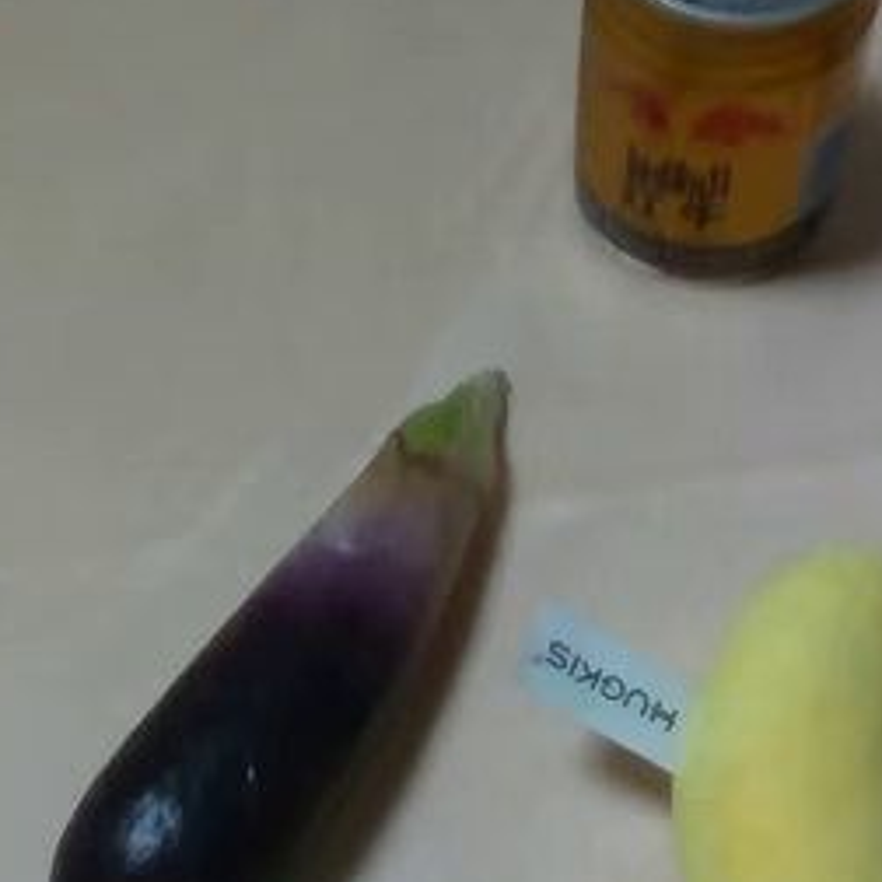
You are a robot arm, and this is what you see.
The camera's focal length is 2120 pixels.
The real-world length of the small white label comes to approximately 3.4 cm.
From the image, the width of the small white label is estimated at 1.8 cm.
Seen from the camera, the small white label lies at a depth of 41.4 cm.
